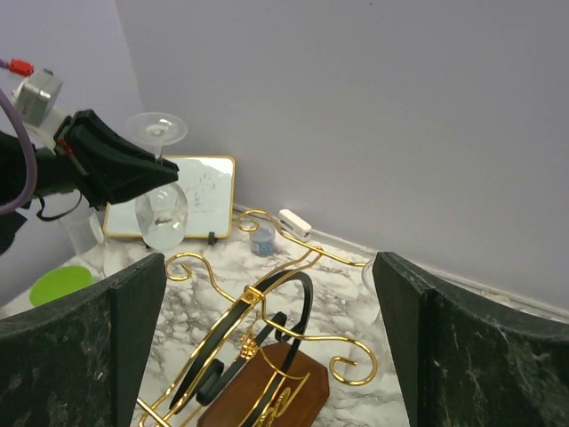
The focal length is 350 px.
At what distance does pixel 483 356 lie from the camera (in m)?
0.070

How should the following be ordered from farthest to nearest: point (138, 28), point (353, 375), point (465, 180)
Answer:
1. point (138, 28)
2. point (465, 180)
3. point (353, 375)

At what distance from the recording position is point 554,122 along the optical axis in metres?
0.535

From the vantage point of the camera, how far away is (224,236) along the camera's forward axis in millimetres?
812

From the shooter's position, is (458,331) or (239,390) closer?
(458,331)

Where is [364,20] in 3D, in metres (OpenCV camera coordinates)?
(0.130, -0.323, 0.574)

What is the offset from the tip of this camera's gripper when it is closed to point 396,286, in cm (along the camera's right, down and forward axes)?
(4.5, 0.6, -2.7)

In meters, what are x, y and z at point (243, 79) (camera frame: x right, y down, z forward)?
(-0.092, -0.288, 0.743)

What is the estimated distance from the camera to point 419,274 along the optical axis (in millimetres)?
112

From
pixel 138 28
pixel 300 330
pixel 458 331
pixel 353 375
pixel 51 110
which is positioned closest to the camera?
pixel 458 331

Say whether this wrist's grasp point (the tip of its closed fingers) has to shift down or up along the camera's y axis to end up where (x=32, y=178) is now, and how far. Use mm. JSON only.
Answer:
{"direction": "up", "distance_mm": 57}

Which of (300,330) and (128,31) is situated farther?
(128,31)

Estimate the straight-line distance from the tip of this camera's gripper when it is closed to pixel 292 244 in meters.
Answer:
0.686

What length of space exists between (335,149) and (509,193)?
333 mm

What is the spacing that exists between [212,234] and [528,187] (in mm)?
629

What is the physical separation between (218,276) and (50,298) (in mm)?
315

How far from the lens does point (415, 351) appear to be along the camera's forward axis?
0.105m

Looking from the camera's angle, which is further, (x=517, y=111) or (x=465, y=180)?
(x=465, y=180)

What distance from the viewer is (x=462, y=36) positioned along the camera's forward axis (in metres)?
0.527

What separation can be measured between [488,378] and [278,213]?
846mm

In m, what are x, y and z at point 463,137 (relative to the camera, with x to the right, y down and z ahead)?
(0.310, -0.135, 0.606)

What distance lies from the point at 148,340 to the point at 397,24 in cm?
60.0

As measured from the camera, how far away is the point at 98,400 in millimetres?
93

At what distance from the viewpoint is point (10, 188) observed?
384mm

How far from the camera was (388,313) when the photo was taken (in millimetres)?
132

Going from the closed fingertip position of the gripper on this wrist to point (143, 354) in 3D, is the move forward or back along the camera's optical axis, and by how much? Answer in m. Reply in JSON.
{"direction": "back", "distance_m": 0.026}

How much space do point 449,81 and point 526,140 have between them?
158 mm
